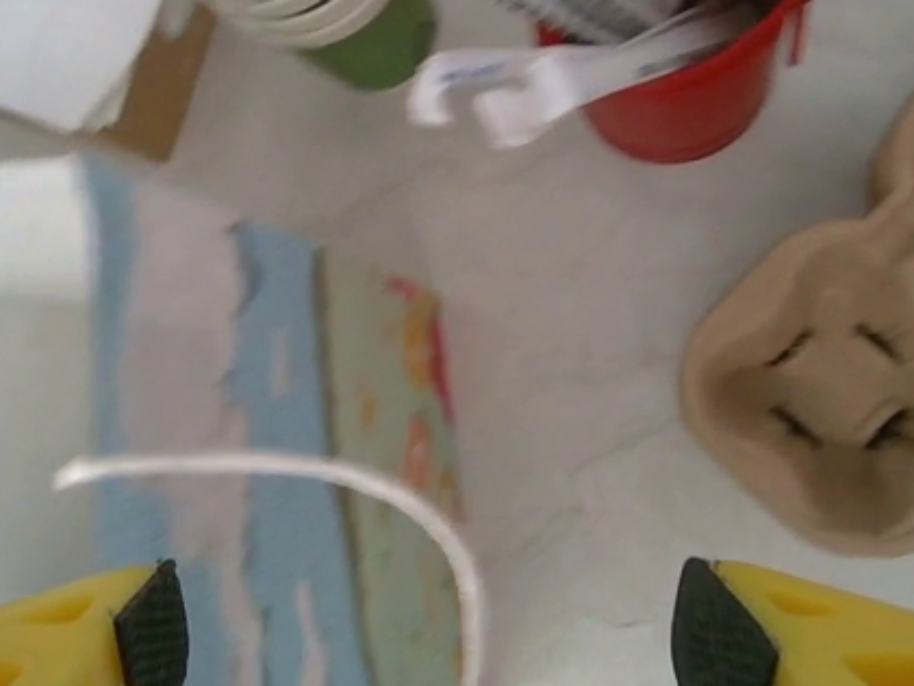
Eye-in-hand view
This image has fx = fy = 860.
If fog creeps into the image from the top edge, which of the brown pulp cup carrier at (869, 374) or the red cup at (680, 118) is swallowed first?
Answer: the red cup
Swinging the camera to the left, is the red cup at (680, 118) lost from view earlier or later than the middle of the current shot?
Answer: earlier
Sorting by position in the frame with the lowest in the image listed first, which of the red cup at (680, 118) or the brown pulp cup carrier at (869, 374) comes first?
Answer: the brown pulp cup carrier
Assuming the lens faces south, is the brown pulp cup carrier at (869, 374) west or east of the red cup at (680, 118)?
Answer: west
